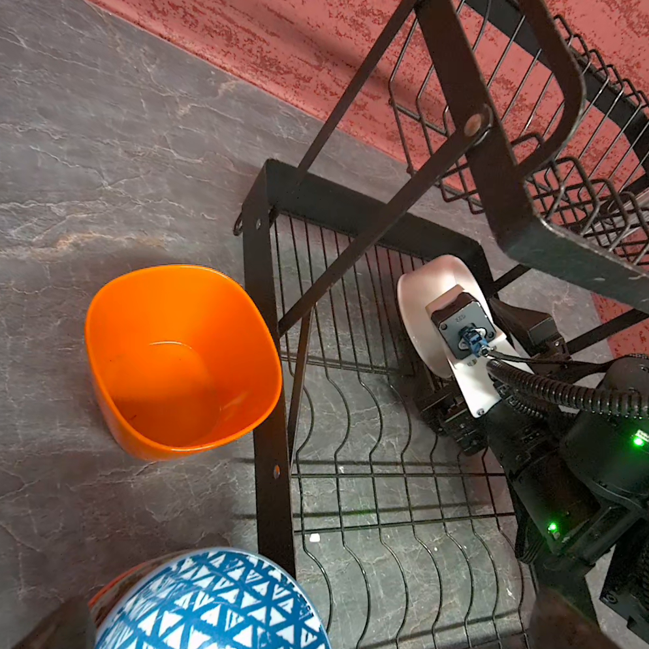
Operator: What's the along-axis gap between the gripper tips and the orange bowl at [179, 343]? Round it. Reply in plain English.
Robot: The forward offset of the orange bowl at [179, 343] from the gripper's fingertips along the gripper's pointing direction is 25 centimetres.
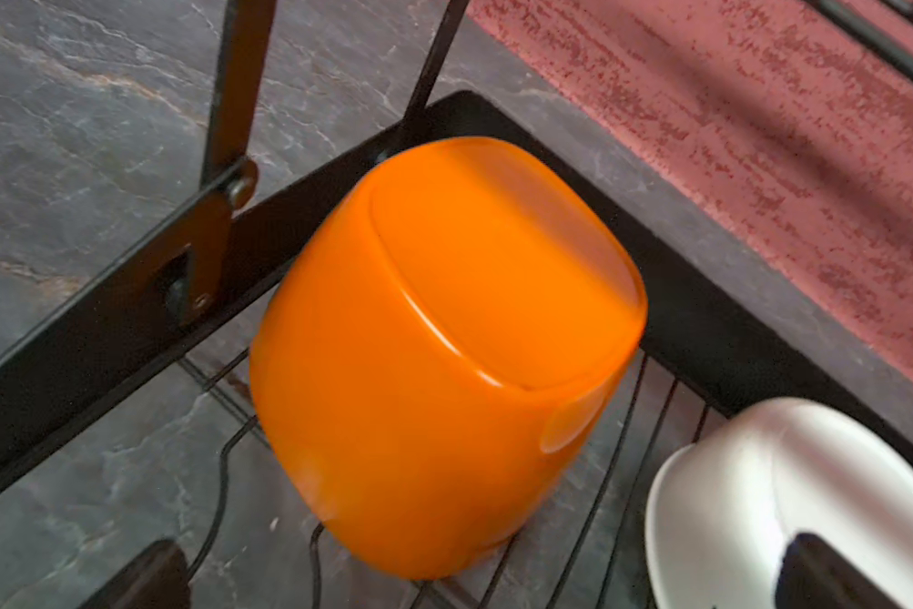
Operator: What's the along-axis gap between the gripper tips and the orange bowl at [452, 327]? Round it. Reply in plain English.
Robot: The forward offset of the orange bowl at [452, 327] from the gripper's fingertips along the gripper's pointing direction is 6 centimetres.
